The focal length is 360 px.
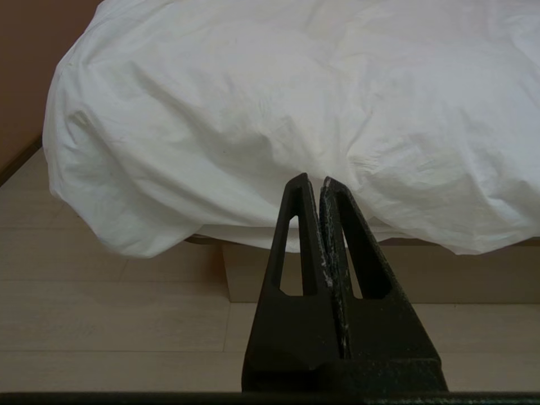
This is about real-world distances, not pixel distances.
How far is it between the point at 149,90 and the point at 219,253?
0.608 m

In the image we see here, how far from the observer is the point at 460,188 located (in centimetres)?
47.6

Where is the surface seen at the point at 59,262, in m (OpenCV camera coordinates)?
(-0.587, 0.169, 1.050)

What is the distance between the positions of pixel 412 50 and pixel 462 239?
295 millimetres

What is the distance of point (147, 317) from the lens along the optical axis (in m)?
0.907

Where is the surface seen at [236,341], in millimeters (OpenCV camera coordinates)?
(-76, 320, 843)

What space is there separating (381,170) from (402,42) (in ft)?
0.725

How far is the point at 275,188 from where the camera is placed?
54.3 cm

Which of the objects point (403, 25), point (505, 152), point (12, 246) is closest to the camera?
point (505, 152)

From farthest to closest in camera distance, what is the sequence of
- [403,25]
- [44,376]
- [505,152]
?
[44,376], [403,25], [505,152]

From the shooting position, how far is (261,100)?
1.598ft

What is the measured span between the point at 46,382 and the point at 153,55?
0.721m

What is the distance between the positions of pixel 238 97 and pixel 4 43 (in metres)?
1.357

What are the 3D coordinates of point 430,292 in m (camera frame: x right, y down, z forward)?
(0.399, 0.224, 0.877)

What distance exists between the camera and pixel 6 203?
1.245 metres

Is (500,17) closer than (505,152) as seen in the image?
No

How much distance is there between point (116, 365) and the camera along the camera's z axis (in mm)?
819

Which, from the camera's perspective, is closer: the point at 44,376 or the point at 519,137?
the point at 519,137

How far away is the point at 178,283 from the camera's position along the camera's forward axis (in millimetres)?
976

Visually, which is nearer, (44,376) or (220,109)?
(220,109)

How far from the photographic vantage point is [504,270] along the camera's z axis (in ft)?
2.661

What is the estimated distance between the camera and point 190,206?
1.793 ft

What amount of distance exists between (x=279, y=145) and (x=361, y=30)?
10.54 inches
